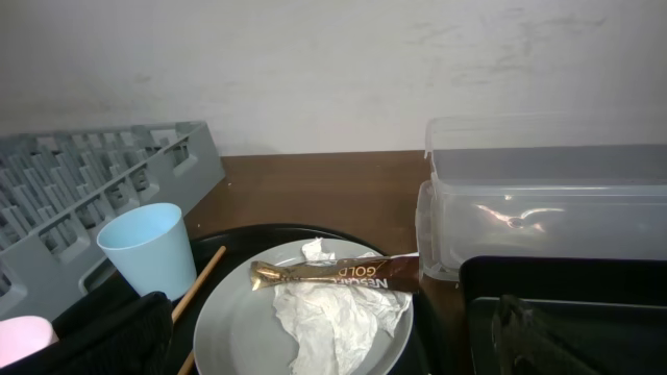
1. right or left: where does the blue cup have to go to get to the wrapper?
right
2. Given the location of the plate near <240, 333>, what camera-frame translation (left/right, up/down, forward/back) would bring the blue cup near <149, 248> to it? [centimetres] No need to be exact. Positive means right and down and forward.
(8, 8, 0)
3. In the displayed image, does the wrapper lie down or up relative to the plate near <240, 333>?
up
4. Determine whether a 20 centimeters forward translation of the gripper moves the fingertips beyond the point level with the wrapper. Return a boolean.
True
